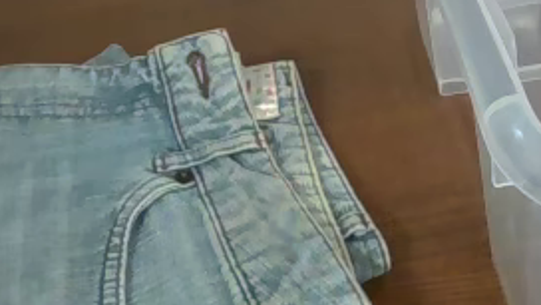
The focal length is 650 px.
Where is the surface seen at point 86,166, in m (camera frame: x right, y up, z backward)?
(-0.089, -0.006, -0.311)

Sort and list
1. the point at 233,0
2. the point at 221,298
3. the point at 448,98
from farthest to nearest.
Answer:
the point at 233,0
the point at 448,98
the point at 221,298

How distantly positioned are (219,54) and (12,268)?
0.468 ft

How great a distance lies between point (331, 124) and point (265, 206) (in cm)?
8.6

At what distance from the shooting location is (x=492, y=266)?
265mm

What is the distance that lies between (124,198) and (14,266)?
0.175 ft

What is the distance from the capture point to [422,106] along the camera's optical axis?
13.38 inches

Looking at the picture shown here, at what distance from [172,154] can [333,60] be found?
4.97 inches

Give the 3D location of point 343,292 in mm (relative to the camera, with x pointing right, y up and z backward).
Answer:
(26, -50, -235)

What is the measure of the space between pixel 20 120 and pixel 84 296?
0.373 ft

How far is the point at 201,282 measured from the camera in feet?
0.833

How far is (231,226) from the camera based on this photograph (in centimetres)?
27.0

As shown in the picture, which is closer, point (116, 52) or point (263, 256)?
point (263, 256)

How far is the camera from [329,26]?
40.9 centimetres

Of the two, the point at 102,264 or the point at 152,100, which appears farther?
the point at 152,100

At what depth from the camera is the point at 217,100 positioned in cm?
32.3

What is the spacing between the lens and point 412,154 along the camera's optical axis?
1.041 ft

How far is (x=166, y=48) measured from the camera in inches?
13.47

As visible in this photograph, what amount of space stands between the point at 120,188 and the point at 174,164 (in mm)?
27

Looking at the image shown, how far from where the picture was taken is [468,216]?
28.5 cm

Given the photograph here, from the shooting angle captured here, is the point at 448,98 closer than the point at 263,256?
No

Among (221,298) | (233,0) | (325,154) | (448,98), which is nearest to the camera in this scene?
(221,298)

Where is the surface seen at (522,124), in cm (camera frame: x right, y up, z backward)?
(5.2, 0.6, -13.3)
